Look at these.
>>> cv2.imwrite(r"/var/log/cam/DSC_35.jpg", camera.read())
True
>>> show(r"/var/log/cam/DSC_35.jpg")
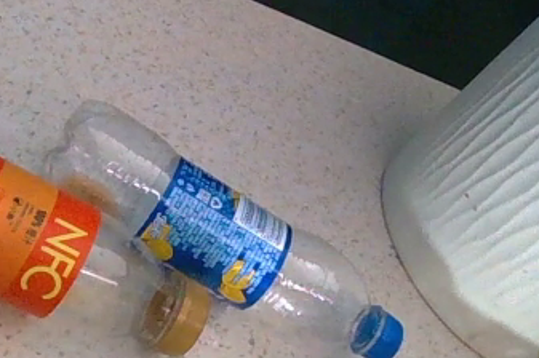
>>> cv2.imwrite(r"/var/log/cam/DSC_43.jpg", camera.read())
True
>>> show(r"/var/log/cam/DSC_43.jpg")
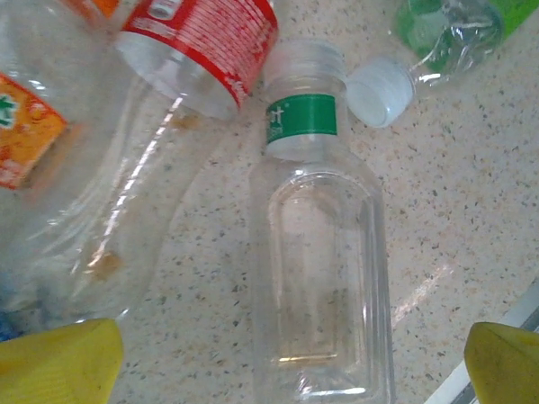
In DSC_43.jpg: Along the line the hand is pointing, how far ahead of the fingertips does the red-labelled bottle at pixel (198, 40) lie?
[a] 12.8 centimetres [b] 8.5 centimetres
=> [b] 8.5 centimetres
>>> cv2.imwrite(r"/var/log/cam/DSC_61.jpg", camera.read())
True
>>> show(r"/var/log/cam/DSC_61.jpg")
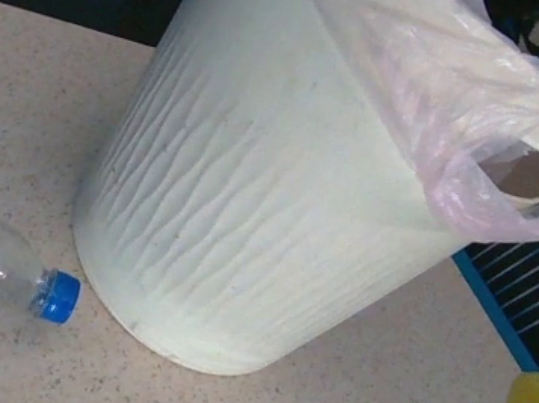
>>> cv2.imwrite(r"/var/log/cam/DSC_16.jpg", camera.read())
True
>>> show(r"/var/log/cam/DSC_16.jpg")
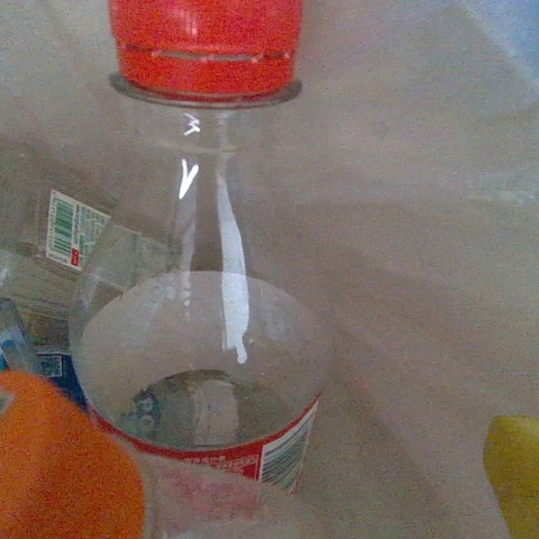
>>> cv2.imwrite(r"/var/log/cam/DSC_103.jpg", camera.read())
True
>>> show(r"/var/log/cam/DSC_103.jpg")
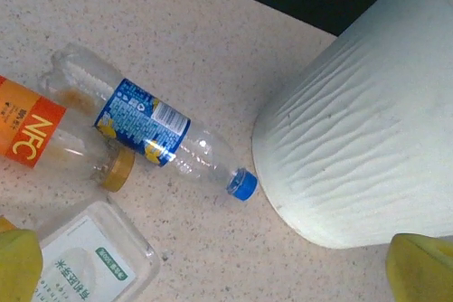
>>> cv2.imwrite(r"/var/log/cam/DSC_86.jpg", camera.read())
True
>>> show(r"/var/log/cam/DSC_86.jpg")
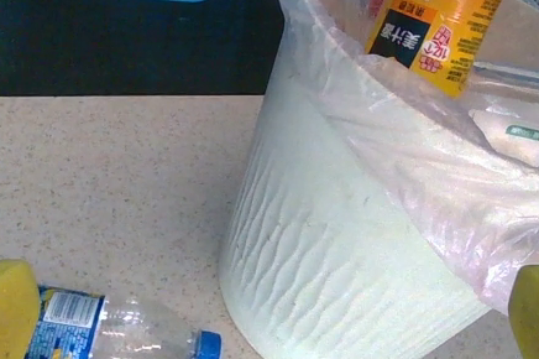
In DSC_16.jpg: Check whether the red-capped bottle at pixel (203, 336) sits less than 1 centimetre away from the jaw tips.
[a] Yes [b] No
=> [b] No
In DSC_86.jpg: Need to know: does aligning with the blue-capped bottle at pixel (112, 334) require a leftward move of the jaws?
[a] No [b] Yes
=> [b] Yes
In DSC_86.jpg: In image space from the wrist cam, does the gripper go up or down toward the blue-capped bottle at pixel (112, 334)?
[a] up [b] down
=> [b] down
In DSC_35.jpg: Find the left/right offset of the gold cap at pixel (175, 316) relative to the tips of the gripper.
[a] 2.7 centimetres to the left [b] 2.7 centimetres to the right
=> [a] 2.7 centimetres to the left
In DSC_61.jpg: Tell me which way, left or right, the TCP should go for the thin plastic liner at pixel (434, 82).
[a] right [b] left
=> [a] right
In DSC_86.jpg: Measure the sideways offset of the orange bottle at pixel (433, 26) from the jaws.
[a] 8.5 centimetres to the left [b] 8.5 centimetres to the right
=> [b] 8.5 centimetres to the right
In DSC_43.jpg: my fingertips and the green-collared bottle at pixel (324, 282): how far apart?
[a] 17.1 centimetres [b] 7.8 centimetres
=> [b] 7.8 centimetres
